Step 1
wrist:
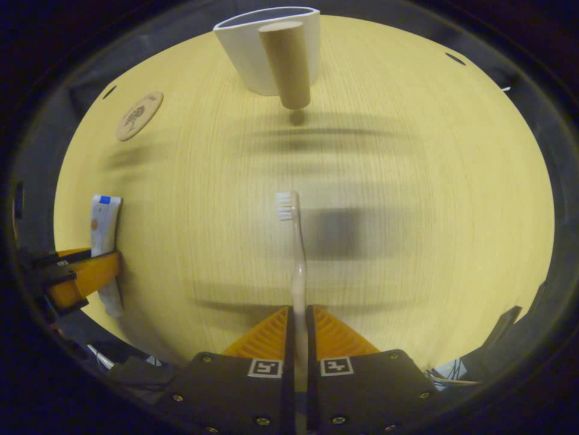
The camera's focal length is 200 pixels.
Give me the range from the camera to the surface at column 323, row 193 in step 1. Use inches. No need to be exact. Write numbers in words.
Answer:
six inches
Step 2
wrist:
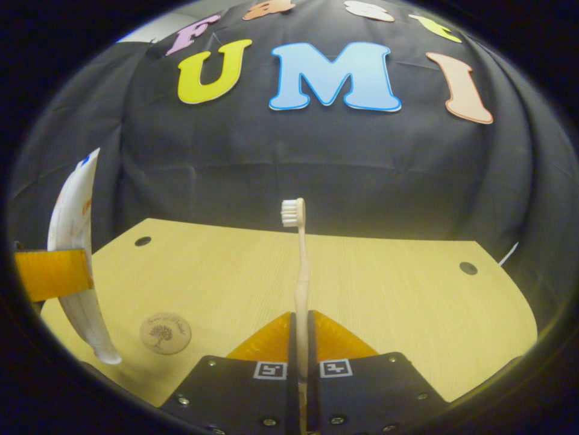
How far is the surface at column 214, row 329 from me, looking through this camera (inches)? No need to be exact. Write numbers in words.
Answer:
nine inches
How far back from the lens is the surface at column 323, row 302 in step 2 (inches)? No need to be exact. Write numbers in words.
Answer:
twelve inches
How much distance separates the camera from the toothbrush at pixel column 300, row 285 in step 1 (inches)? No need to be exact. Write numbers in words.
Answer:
six inches
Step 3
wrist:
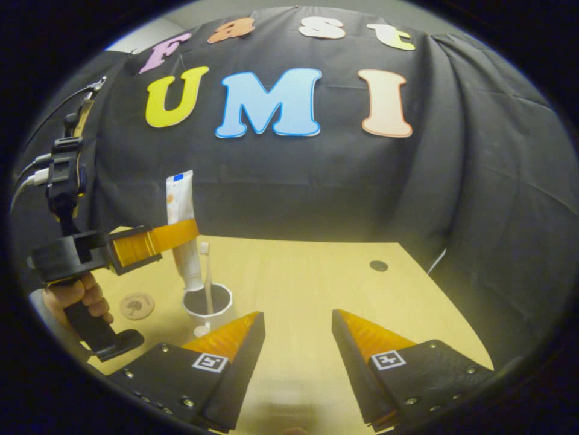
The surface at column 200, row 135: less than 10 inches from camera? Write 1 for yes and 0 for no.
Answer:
0
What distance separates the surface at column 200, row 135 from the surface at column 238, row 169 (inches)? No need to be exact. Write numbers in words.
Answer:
nine inches
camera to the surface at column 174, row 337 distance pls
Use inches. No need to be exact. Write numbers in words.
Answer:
ten inches
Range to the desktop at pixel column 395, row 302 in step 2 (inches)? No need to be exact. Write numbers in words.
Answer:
eleven inches
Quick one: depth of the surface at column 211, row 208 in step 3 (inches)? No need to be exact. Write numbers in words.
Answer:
twenty-seven inches
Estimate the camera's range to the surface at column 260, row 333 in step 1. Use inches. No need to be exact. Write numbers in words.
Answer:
four inches
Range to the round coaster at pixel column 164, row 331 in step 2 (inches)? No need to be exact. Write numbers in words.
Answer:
eight inches
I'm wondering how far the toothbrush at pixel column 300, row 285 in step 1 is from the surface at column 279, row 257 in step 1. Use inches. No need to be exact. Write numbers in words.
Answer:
one inch
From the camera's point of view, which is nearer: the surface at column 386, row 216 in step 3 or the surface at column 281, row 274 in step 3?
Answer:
the surface at column 281, row 274 in step 3
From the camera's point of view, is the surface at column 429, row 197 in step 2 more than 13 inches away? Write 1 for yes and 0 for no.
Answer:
1
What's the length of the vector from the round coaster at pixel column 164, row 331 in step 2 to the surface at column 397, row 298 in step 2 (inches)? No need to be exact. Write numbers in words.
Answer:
fifteen inches
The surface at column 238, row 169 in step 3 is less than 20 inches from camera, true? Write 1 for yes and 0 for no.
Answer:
0
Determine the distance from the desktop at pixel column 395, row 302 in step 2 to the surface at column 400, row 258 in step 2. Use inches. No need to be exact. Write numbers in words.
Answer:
six inches
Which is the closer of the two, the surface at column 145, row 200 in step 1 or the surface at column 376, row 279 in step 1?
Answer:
the surface at column 376, row 279 in step 1
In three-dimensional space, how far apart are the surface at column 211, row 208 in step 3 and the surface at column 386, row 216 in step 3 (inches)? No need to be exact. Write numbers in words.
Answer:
twenty-five inches
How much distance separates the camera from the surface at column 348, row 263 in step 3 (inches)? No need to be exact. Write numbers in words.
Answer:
twenty-one inches
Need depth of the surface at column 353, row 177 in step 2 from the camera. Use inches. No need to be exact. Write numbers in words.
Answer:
nineteen inches
